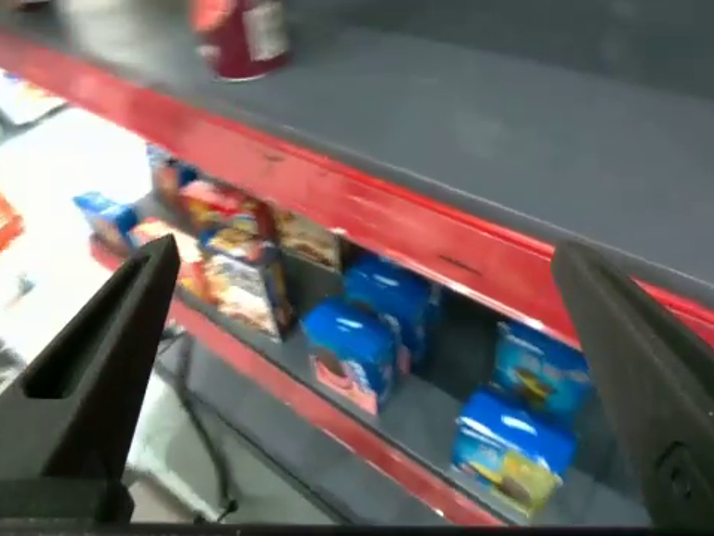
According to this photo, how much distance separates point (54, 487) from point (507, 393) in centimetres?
54.9

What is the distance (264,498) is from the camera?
1.048 meters

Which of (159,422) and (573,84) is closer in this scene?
(573,84)

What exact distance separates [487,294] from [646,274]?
6.9 centimetres

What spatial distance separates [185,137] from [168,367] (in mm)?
953

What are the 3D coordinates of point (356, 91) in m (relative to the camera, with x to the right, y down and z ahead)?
(-0.001, -0.115, 0.317)

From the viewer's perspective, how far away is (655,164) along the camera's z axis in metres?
0.246

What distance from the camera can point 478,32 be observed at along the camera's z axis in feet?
1.154

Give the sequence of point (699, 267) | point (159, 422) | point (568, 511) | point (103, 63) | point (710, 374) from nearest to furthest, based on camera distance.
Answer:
1. point (710, 374)
2. point (699, 267)
3. point (103, 63)
4. point (568, 511)
5. point (159, 422)

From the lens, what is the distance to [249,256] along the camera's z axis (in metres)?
0.574

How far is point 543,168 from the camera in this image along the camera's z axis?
0.252 metres

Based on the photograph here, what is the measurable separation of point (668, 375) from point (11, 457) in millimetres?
101

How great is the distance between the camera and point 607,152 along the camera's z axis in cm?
25.6

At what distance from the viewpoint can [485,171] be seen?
0.834ft

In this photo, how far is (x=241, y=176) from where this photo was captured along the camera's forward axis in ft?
1.041

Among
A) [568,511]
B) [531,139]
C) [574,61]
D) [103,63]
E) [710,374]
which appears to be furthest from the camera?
[568,511]

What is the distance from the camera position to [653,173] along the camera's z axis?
0.242 meters

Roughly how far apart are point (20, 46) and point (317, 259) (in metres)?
0.452

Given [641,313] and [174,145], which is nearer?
[641,313]

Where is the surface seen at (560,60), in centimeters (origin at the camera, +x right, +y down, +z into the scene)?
(13.0, -13.4, 31.8)

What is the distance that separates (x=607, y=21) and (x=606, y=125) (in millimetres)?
124

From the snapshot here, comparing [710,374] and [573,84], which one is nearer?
[710,374]

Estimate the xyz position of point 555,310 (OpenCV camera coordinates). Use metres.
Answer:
(0.092, 0.020, 0.230)
